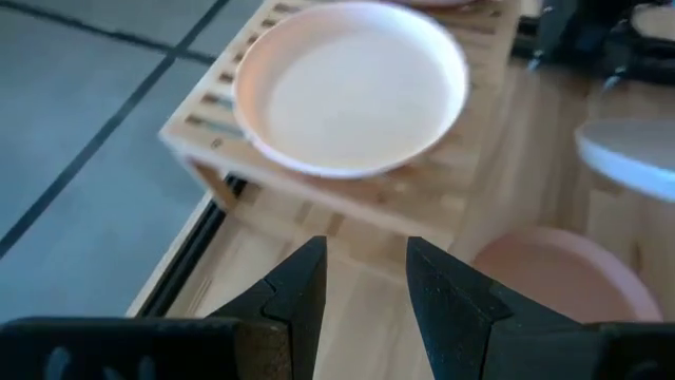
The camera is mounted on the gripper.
Determine the axial distance between the fingertips and the pale plate at [352, 75]. A rough figure will do.
Answer:
22cm
Is the gripper pointing at the pale plate at [352, 75] tightly enough, meaning within 2cm? True or false?
Answer:
false
